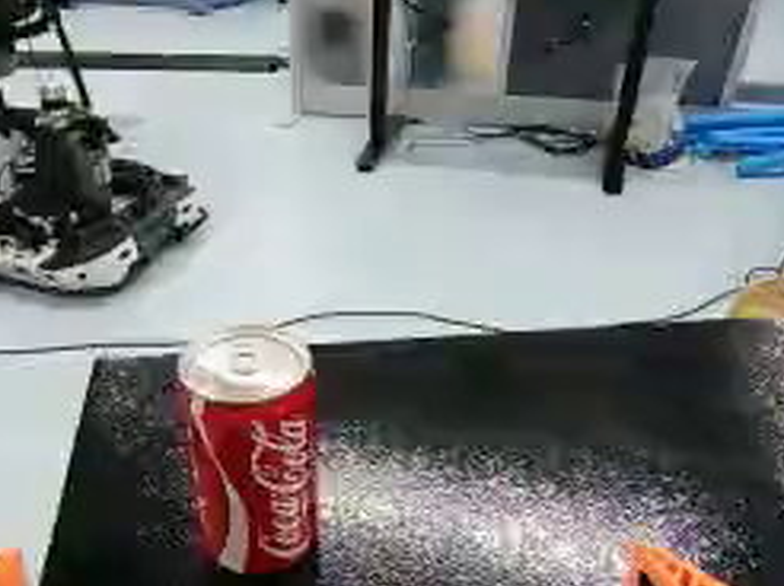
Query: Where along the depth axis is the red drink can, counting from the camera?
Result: 31.4 centimetres.
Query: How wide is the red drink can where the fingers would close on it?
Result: 5.4 centimetres.
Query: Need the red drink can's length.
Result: 11.2 centimetres.
